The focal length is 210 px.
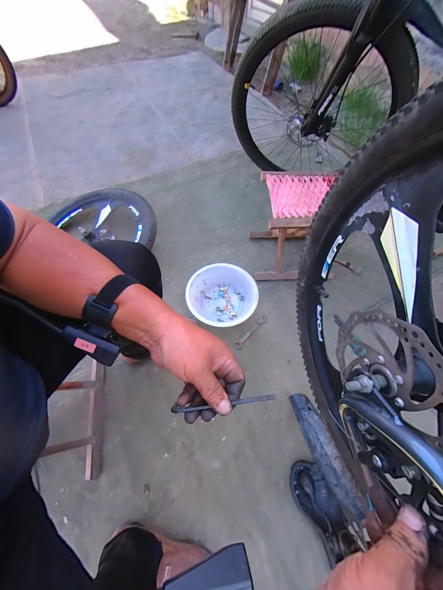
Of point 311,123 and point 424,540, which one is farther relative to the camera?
point 311,123

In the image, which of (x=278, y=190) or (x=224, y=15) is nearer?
(x=278, y=190)

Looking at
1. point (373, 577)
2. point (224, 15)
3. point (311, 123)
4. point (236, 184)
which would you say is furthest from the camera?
point (224, 15)

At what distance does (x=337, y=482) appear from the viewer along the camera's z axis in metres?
0.45

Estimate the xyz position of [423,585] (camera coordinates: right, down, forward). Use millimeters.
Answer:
(157, 225, 166)

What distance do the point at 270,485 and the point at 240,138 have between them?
1257mm

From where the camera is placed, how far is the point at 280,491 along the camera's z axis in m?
0.56

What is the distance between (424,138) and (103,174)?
4.654ft

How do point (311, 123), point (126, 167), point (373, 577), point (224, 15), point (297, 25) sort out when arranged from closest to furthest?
point (373, 577)
point (297, 25)
point (311, 123)
point (126, 167)
point (224, 15)

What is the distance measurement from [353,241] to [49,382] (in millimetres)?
1099

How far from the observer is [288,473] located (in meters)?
0.57

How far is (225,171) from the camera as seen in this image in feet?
3.76

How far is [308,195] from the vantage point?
0.65 meters

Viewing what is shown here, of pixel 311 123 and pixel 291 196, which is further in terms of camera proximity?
pixel 311 123

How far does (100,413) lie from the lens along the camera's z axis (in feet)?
2.10

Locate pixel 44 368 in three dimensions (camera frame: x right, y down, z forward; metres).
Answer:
(-0.306, 0.127, 0.370)

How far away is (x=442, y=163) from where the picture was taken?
18.8 cm

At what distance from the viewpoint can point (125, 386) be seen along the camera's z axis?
688 mm

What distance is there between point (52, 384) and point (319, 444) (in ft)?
1.93

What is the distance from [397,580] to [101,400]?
72.3 cm

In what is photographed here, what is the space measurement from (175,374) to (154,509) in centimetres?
56.6

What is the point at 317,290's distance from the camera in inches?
16.46

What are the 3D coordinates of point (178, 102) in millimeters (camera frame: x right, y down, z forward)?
(-308, -1387, 1539)
